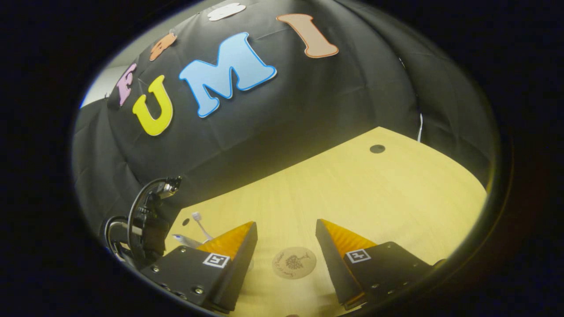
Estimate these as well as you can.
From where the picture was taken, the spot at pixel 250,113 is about 447 millimeters away.
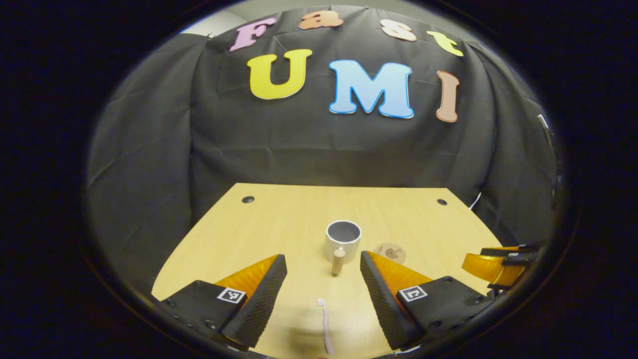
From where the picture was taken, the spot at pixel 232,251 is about 352 millimeters away.
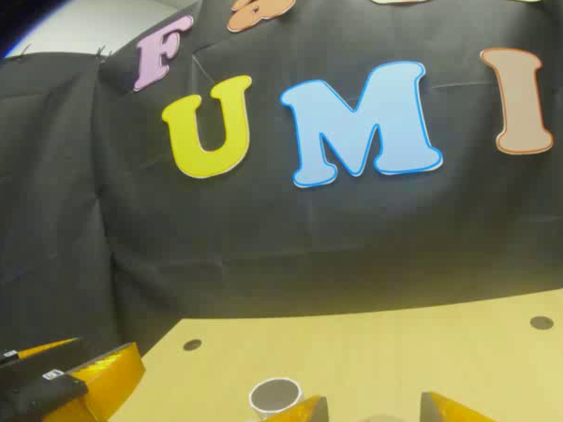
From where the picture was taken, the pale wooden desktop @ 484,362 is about 358 millimeters away.
